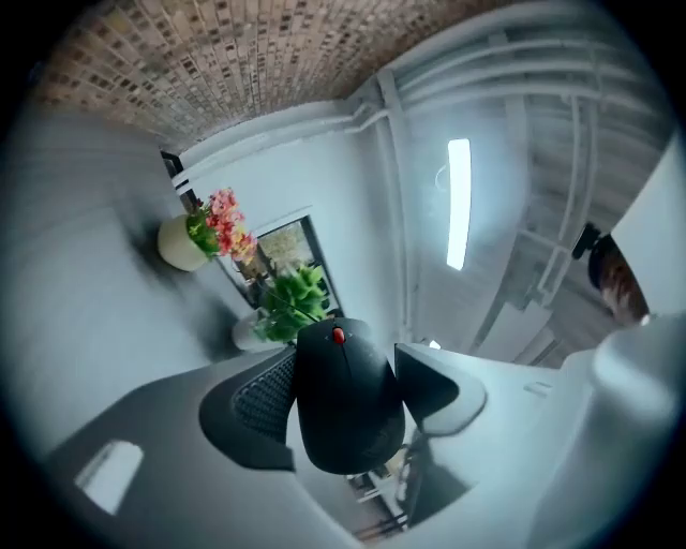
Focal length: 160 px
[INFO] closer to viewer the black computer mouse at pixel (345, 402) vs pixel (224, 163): black computer mouse at pixel (345, 402)
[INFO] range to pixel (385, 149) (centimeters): 194
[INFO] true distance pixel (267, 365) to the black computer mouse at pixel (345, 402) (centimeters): 5
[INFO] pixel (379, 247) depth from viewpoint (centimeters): 274
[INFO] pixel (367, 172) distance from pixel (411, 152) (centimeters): 70
